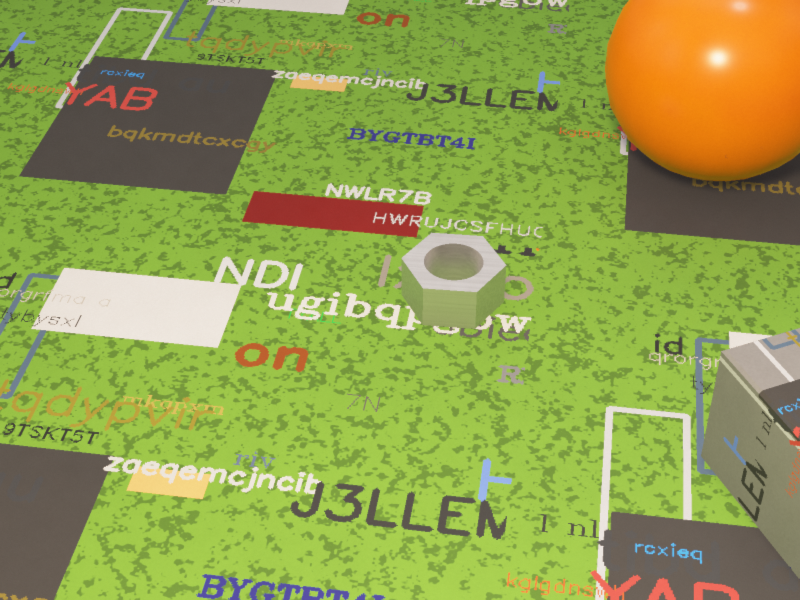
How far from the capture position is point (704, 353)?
38.8 cm

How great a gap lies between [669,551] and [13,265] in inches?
8.23

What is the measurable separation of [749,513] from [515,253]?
0.381 feet

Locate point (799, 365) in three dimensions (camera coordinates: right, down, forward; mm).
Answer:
(93, 15, 329)

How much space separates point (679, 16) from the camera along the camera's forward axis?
0.413 m

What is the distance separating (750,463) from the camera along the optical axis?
0.334 m

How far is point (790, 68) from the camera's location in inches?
16.07

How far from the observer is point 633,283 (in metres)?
0.411

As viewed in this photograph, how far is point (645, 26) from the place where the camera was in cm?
42.0

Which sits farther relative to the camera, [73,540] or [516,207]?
[516,207]

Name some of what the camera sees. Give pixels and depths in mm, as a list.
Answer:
- nut [453,295]: 388 mm

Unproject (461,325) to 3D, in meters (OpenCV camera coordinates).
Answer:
(0.017, 0.007, 0.395)

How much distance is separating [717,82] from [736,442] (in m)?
0.120

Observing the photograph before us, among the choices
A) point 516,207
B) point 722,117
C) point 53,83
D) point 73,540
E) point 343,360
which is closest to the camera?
point 73,540

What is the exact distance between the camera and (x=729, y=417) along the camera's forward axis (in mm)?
338

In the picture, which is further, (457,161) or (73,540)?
(457,161)

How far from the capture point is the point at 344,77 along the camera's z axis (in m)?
0.501

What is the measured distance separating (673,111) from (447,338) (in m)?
0.098
